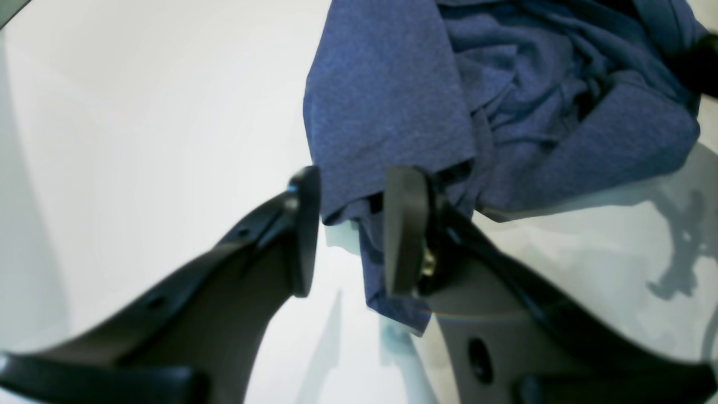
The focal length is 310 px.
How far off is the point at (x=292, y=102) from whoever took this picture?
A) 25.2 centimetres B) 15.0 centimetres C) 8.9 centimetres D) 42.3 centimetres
A)
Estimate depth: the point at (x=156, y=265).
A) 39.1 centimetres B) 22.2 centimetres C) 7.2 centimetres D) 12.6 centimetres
B)
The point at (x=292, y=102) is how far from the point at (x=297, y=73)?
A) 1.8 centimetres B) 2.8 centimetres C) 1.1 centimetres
B)
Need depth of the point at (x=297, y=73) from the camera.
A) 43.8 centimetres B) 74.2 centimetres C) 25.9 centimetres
C)
